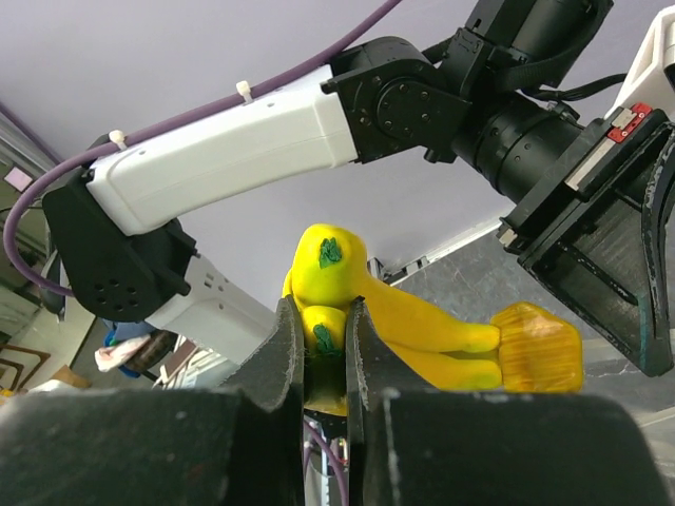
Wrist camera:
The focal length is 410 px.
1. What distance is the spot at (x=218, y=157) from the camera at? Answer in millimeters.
About 269 millimeters.
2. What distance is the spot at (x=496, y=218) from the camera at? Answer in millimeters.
About 661 millimeters.
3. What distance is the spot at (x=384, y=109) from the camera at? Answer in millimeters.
About 247 millimeters.
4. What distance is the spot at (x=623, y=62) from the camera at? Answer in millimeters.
About 560 millimeters.
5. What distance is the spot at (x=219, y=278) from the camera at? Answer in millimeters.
About 389 millimeters.
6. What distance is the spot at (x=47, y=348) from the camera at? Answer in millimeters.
About 4404 millimeters.
